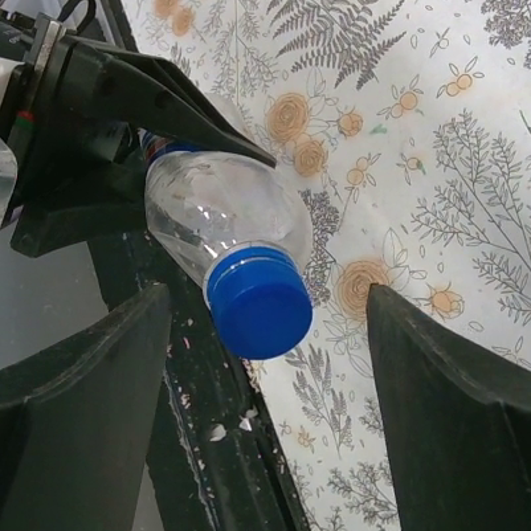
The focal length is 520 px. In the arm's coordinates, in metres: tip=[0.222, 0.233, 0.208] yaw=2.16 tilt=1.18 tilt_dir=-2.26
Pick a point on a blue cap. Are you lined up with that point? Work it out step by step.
Blue cap: pixel (260, 301)
Spot straight below the gripper: (268, 295)
Offset right in the image ≈ -0.002 m
Offset up in the image ≈ -0.001 m
Image right, in the arm's axes = (cos(yaw), sin(yaw)) = (cos(2.16), sin(2.16)) = (-0.556, 0.831)
Image up, in the arm's axes = (-sin(yaw), cos(yaw)) = (-0.831, -0.556)
Move = offset right × image right + offset up × image up = -0.002 × (-0.556, 0.831) + (-0.001) × (-0.831, -0.556) = (0.002, -0.001) m
New position = tip + move = (0.222, 0.233) + (0.002, -0.001) = (0.224, 0.232) m
Length of the move = √(0.002² + (-0.001)²) = 0.002 m
Lined up (within 0.02 m)? 0.002 < 0.02, so yes
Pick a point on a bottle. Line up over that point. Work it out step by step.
Bottle: pixel (224, 212)
Spot straight below the gripper: (268, 295)
Offset right in the image ≈ -0.029 m
Offset up in the image ≈ 0.031 m
Image right, in the arm's axes = (cos(yaw), sin(yaw)) = (cos(2.16), sin(2.16)) = (-0.556, 0.831)
Image up, in the arm's axes = (-sin(yaw), cos(yaw)) = (-0.831, -0.556)
Move = offset right × image right + offset up × image up = -0.029 × (-0.556, 0.831) + 0.031 × (-0.831, -0.556) = (-0.010, -0.041) m
New position = tip + move = (0.222, 0.233) + (-0.010, -0.041) = (0.212, 0.192) m
Length of the move = √((-0.010)² + (-0.041)²) = 0.042 m
Lined up before moving (within 0.02 m)? 0.042 ≥ 0.02, so no
